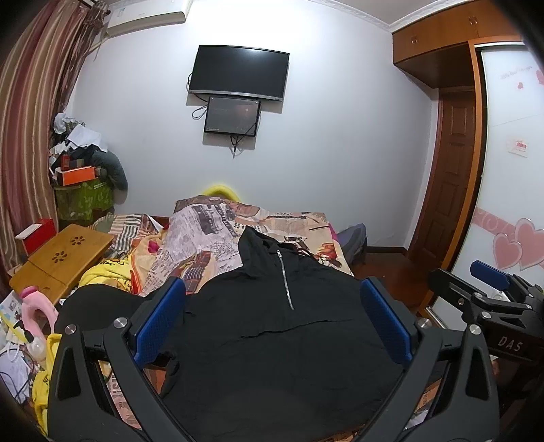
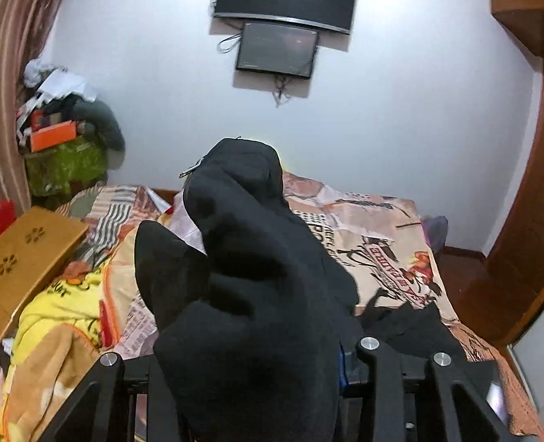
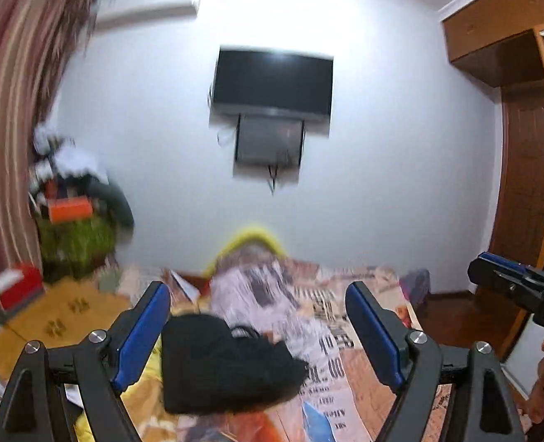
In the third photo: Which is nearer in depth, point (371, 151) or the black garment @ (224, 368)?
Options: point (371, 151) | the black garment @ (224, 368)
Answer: the black garment @ (224, 368)
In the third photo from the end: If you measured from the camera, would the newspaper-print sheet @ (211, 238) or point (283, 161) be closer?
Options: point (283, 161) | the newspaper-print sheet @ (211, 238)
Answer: the newspaper-print sheet @ (211, 238)
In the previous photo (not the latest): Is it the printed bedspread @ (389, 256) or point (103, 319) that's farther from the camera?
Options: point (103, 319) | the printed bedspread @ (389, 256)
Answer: the printed bedspread @ (389, 256)
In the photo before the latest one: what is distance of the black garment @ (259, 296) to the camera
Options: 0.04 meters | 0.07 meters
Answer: 0.07 meters
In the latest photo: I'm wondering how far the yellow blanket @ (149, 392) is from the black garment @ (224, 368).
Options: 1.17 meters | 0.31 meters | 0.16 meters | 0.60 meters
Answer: 0.16 meters
